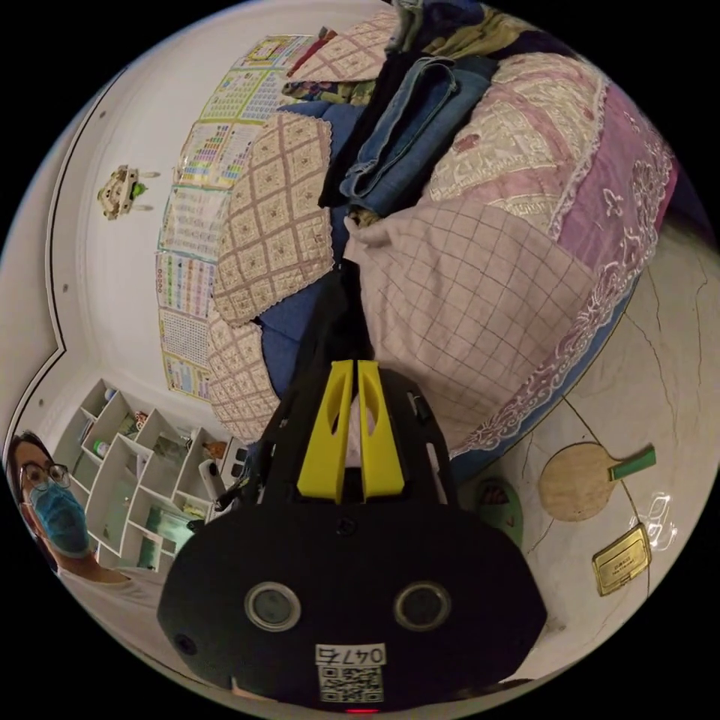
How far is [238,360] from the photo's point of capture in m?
1.065

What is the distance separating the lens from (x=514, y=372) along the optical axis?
0.173 metres

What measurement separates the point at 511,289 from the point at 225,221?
1083 mm

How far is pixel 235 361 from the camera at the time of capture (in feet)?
3.532

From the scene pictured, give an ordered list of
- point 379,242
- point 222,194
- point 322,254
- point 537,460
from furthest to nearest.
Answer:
1. point 222,194
2. point 322,254
3. point 537,460
4. point 379,242

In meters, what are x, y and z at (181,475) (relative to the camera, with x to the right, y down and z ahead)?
(-1.641, 1.038, 1.388)

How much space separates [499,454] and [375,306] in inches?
24.89

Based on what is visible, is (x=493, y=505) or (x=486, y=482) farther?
(x=486, y=482)

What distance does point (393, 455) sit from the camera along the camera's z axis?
0.069m

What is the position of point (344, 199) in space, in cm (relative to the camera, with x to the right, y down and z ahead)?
(-2.1, -25.3, 27.0)

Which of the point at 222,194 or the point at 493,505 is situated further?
the point at 222,194

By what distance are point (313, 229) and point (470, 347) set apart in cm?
71.4

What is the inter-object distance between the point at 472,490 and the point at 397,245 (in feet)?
2.380

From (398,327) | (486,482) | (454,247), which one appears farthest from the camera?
(486,482)

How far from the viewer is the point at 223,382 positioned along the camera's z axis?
3.938 feet

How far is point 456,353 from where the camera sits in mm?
177

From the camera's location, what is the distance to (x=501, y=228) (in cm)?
12.7

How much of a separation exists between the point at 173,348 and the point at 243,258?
138.6 centimetres

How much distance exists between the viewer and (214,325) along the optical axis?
1033 millimetres

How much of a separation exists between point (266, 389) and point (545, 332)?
115.4 cm

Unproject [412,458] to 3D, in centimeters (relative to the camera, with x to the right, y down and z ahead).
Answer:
(1.9, 3.3, 6.8)

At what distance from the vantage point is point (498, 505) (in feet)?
1.456

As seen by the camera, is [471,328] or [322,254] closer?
[471,328]
